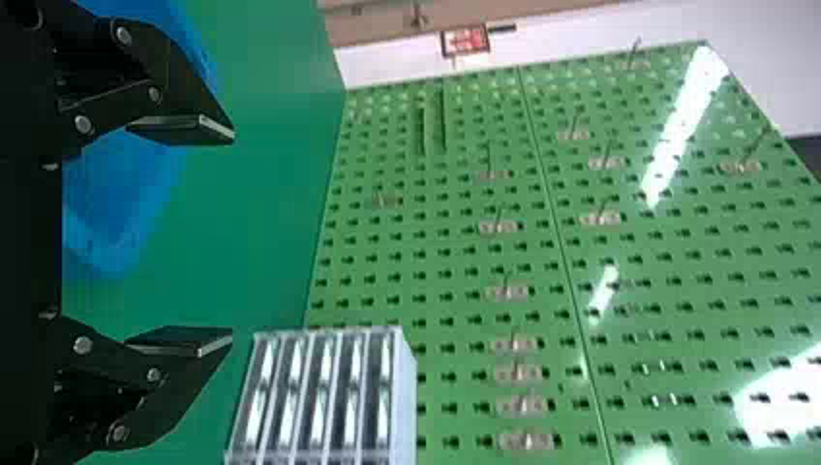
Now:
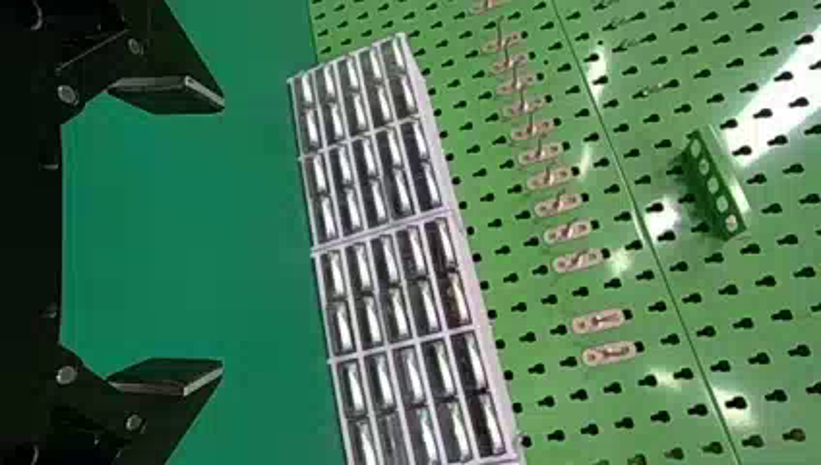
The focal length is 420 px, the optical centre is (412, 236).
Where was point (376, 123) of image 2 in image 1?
[334, 443]
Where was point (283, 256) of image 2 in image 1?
out of view
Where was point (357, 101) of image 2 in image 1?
[320, 403]
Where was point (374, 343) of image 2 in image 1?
out of view
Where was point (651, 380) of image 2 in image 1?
out of view
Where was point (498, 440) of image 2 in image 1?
out of view
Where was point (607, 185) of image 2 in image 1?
out of view
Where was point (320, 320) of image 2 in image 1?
out of view
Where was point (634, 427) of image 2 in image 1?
out of view
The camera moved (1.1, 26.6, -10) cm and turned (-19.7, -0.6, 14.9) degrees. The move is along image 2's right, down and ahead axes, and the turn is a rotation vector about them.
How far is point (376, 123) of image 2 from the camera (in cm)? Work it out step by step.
Same point in image 1: (334, 443)
Lens distortion: small
Without the rotation = (334, 443) rotated by (19.7, 0.6, -14.9) degrees = (379, 296)
Disparity in y = 296 - 123 = 173 px
Pixels from centre = 296 - 236 = 60 px
Depth = (focal length * move down - pixels from centre * move ahead) / disparity = (420 * 26.6 - 60 * (-10)) / 173 = (11172 - (-600)) / 173 = 11772 / 173 = 68.0 cm
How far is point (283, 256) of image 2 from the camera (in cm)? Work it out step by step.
Same point in image 1: out of view, so can't triangulate
Depth by eye ≈ 56.7 cm
